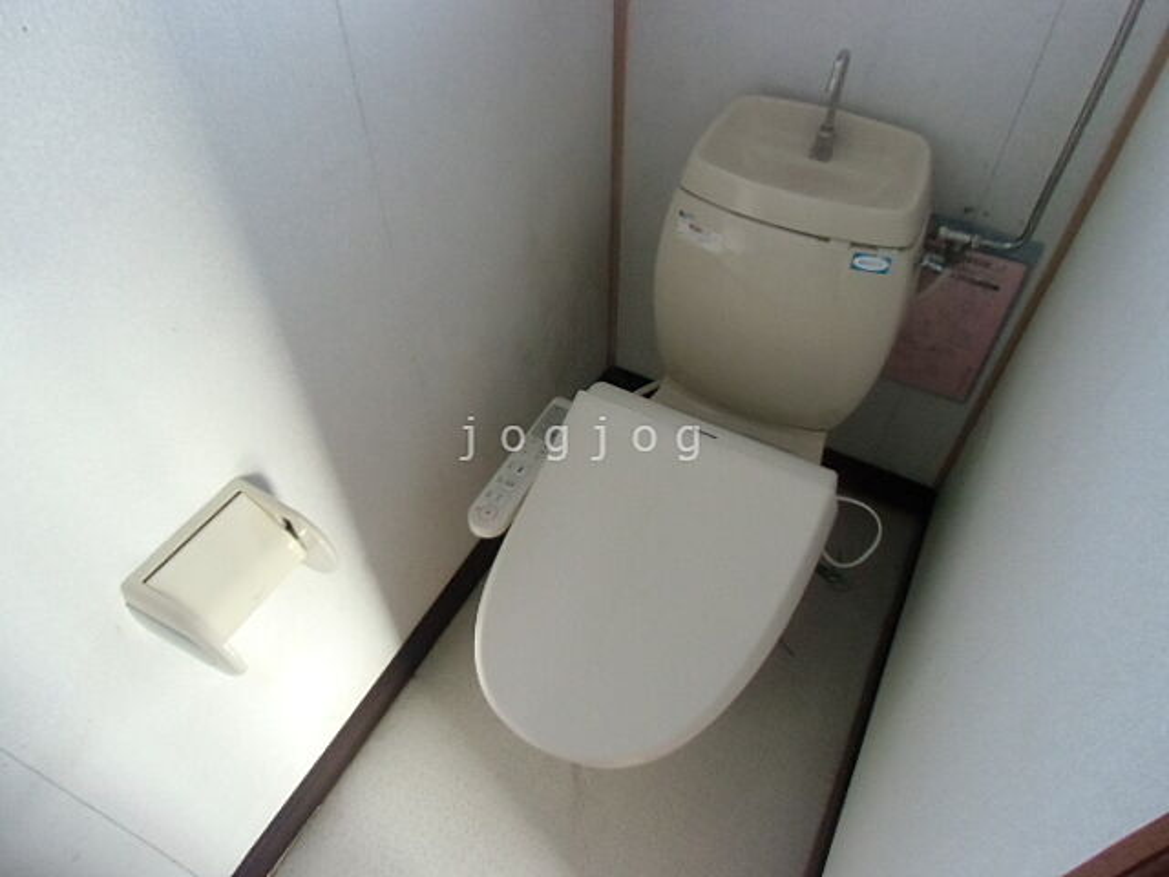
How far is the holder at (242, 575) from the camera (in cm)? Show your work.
Edge pixels: (284, 503), (166, 637)
Actual size ≈ 17.9 cm
Apparent size = √((284 - 166)² + (637 - 503)²) = 179 px
Focal length ≈ 810 px
Depth = focal length · actual size / apparent size = 810 · 17.9 / 179 = 81.0 cm
